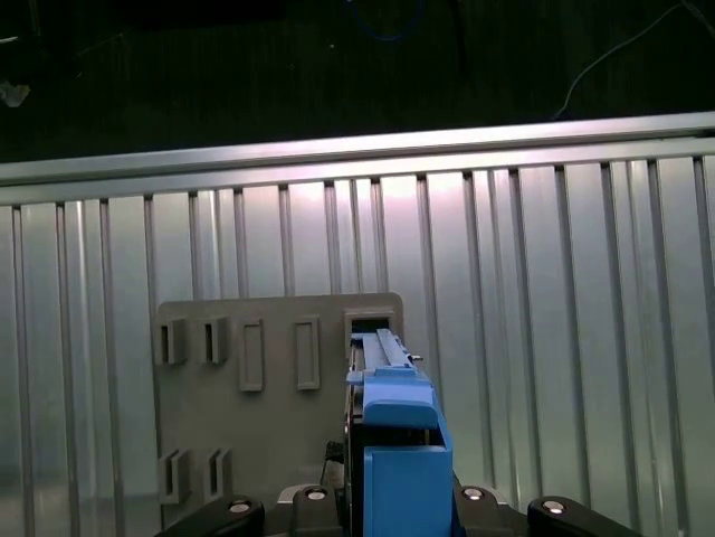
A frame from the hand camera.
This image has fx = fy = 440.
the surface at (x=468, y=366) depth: 374 millimeters
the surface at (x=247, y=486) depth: 364 millimeters
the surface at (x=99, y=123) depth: 1186 millimeters
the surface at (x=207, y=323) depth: 350 millimeters
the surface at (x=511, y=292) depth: 375 millimeters
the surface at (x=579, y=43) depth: 1176 millimeters
